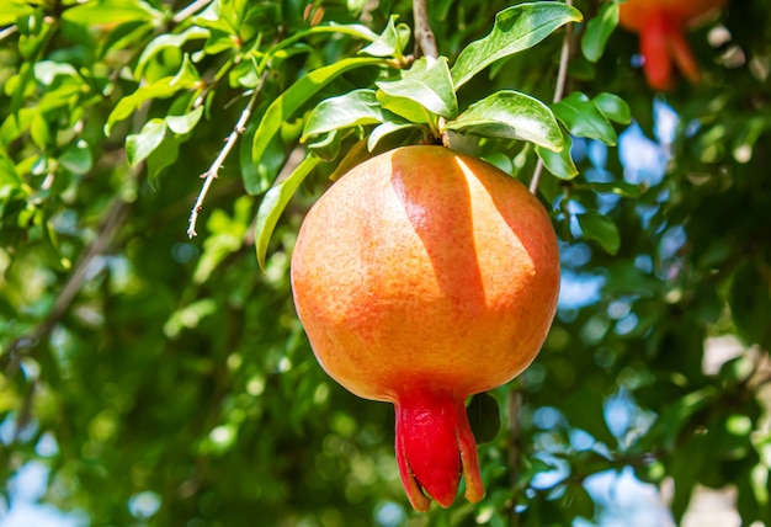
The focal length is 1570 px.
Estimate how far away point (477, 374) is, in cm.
48.3
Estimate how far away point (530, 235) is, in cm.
48.3
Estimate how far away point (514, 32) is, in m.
0.51
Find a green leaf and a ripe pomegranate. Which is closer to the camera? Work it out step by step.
Green leaf: pixel (294, 104), depth: about 55.3 cm
Ripe pomegranate: pixel (427, 297), depth: about 46.6 cm
Depths: 46.6 < 55.3
Closer to the camera: ripe pomegranate
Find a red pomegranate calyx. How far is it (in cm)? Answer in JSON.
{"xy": [436, 450], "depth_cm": 48.7}
